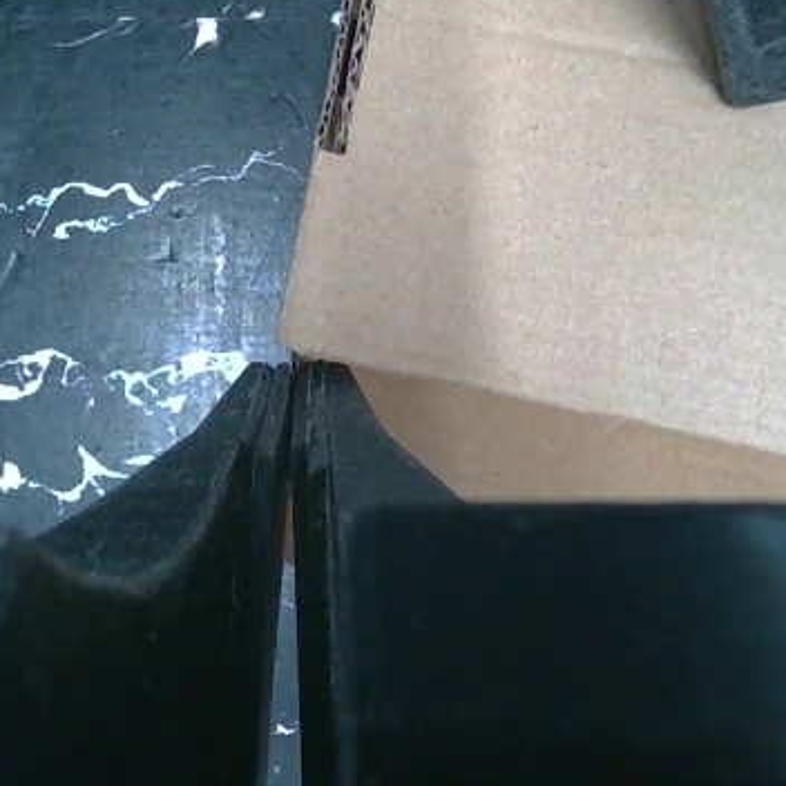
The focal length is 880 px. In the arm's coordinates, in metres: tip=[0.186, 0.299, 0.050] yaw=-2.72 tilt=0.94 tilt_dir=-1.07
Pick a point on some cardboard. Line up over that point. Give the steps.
Cardboard: at (610, 284)
Spot straight below the gripper: (293, 379)
Offset right in the picture ≈ 0.049 m
Offset up in the picture ≈ 0.015 m
Picture right, in the arm's axes = (cos(yaw), sin(yaw)) = (cos(-2.72), sin(-2.72)) = (-0.912, -0.409)
Picture up, in the arm's axes = (-sin(yaw), cos(yaw)) = (0.409, -0.912)
Move = offset right × picture right + offset up × picture up = 0.049 × (-0.912, -0.409) + 0.015 × (0.409, -0.912) = (-0.039, -0.034) m
New position = tip + move = (0.186, 0.299) + (-0.039, -0.034) = (0.147, 0.265) m
Distance to move = √((-0.039)² + (-0.034)²) = 0.052 m
Lined up already (within 0.02 m)? 0.052 ≥ 0.02, so no
